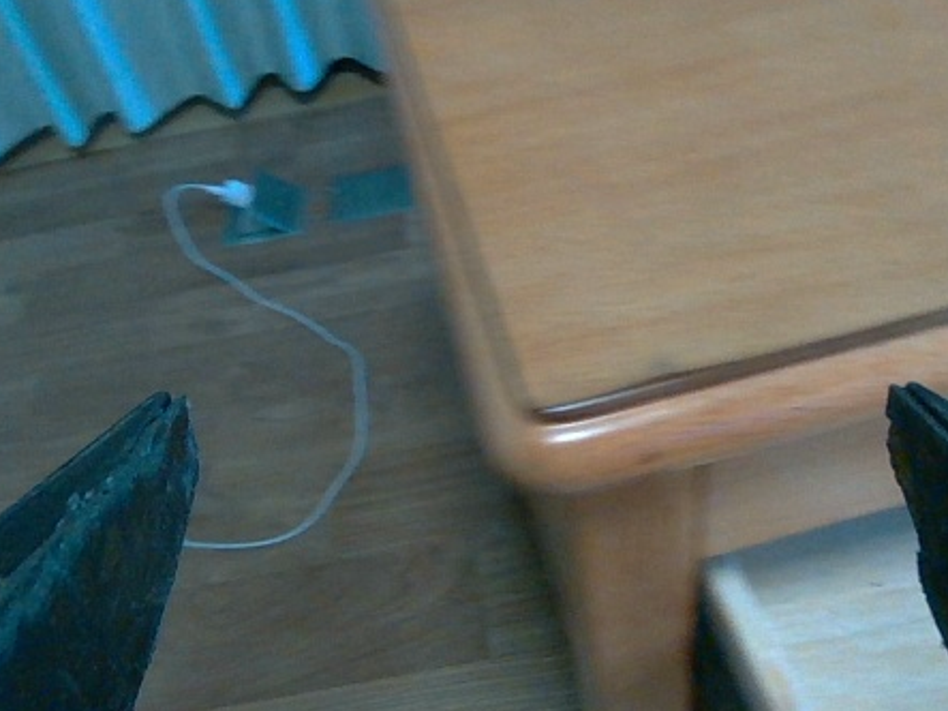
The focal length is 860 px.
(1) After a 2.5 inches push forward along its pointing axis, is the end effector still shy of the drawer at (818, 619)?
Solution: yes
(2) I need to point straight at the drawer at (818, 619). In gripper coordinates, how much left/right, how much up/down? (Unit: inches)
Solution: Shift 5.2 inches to the right and 8.2 inches down.
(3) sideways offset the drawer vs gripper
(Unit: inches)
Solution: 5.2 inches to the right, roughly.
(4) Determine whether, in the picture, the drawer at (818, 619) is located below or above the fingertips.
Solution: In the picture, the drawer at (818, 619) is below the fingertips.
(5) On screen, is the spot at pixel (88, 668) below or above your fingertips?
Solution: In the image, the spot at pixel (88, 668) is below the fingertips.
